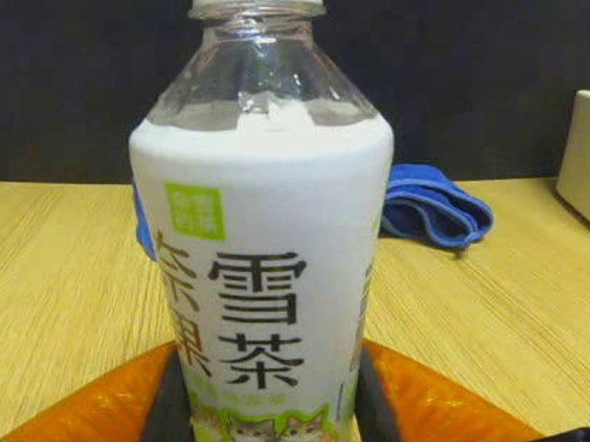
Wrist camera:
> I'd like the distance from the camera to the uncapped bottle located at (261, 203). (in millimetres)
75
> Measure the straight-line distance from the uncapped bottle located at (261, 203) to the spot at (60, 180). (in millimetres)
421
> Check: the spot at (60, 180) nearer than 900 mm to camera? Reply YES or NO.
YES.
